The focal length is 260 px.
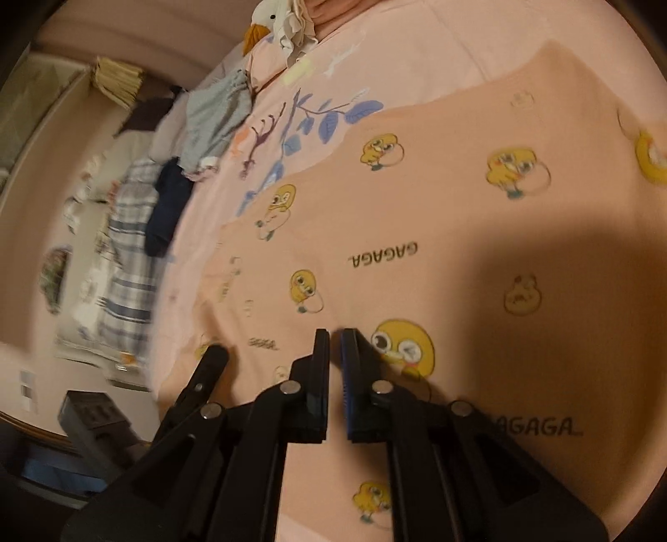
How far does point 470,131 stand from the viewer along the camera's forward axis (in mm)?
86

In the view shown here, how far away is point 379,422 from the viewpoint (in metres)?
0.065

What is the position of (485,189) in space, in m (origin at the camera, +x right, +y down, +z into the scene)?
(0.054, -0.030, 0.077)

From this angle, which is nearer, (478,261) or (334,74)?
(478,261)

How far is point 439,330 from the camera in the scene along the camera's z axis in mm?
80

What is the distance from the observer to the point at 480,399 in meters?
0.064

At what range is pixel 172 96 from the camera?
3.143 feet

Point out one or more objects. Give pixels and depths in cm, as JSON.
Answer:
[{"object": "peach garment", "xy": [438, 234], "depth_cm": 8.7}]

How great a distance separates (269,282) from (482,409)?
0.456ft

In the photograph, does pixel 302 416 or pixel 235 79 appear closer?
pixel 302 416

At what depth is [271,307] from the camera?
0.509 feet

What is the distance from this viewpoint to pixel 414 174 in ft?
0.329

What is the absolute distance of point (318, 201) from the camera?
14.4 centimetres

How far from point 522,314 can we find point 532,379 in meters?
0.021

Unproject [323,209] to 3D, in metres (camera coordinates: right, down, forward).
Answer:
(-0.006, -0.035, 0.138)

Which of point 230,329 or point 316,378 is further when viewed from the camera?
point 230,329

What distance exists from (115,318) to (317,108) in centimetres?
83.9

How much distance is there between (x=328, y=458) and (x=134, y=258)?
0.836 meters
